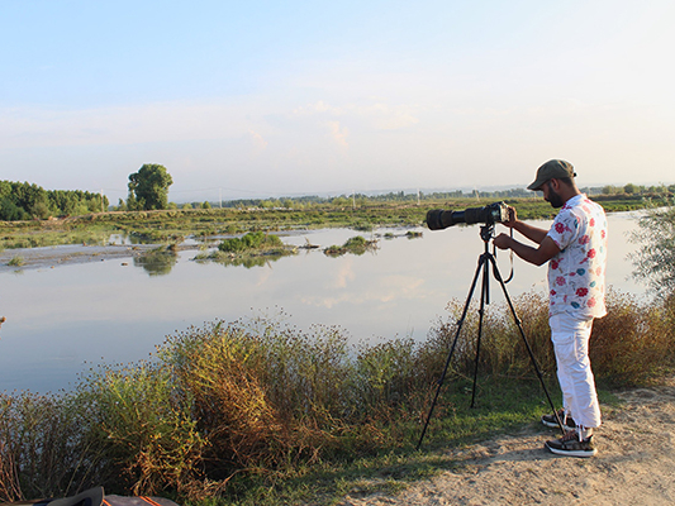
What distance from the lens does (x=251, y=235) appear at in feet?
64.9

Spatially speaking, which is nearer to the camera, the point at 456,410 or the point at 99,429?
the point at 99,429

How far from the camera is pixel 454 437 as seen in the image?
382 centimetres

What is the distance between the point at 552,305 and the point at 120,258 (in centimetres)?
1755

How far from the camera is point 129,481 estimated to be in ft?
11.0

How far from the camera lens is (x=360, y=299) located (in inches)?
406

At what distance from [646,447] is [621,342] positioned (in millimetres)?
1679

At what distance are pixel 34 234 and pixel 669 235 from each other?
31.4 meters

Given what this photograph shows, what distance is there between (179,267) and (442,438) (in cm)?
1321

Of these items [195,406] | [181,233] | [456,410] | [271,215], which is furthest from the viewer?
[271,215]

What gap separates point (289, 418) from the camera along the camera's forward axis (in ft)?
12.4

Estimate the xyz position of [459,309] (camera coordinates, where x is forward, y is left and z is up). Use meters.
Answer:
(5.63, -1.39, -0.64)

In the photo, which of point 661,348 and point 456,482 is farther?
point 661,348

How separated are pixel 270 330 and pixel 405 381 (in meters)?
1.41

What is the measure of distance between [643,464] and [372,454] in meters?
1.79

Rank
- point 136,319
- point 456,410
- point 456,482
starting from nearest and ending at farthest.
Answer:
point 456,482 → point 456,410 → point 136,319

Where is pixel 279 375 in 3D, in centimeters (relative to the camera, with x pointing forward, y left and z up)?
(424, 50, -104)

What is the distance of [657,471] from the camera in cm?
310

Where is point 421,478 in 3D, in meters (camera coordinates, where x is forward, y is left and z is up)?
(3.15, -0.53, -1.44)

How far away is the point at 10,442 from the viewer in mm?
3326

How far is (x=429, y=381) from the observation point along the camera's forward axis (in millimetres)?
4899

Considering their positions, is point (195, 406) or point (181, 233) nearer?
point (195, 406)

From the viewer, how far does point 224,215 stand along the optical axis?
1874 inches
